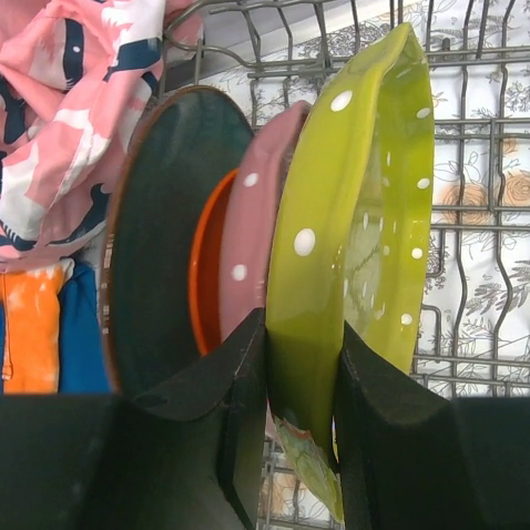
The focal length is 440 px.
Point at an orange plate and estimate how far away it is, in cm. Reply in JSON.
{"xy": [203, 285], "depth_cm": 23.0}
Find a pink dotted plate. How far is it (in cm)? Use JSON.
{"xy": [250, 222], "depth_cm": 17.6}
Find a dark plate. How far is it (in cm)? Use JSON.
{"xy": [195, 136], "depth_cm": 22.3}
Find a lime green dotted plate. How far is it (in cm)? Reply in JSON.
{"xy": [340, 250], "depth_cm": 10.6}
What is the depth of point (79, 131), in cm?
26.9
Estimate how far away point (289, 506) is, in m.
0.35
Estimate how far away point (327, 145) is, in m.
0.11
